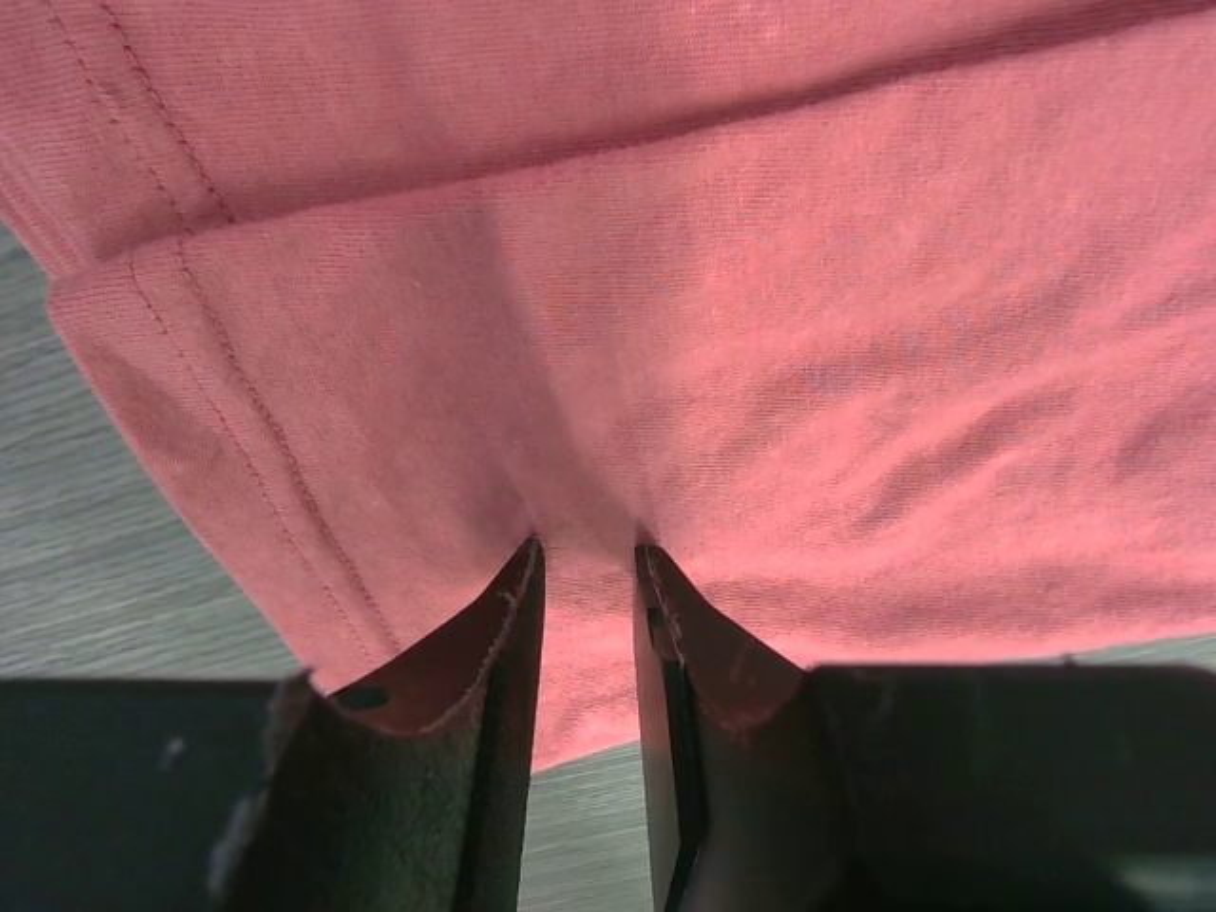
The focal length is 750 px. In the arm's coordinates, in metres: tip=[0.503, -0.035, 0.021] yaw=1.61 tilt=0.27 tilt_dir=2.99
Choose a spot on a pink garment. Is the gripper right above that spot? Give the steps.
Pink garment: pixel (812, 293)
Where the gripper would land: (593, 551)
Gap right in the image ≈ 0.035 m
Gap up in the image ≈ 0.056 m
Image right, in the arm's axes = (cos(yaw), sin(yaw)) = (cos(1.61), sin(1.61)) = (-0.039, 0.999)
Image up, in the arm's axes = (-sin(yaw), cos(yaw)) = (-0.999, -0.039)
Move = gap right × image right + gap up × image up = 0.035 × (-0.039, 0.999) + 0.056 × (-0.999, -0.039) = (-0.057, 0.033) m
Target = tip + move = (0.503, -0.035) + (-0.057, 0.033) = (0.446, -0.002) m
Length of the move = √((-0.057)² + 0.033²) = 0.066 m
Lined up (within 0.02 m)? 0.066 ≥ 0.02, so no
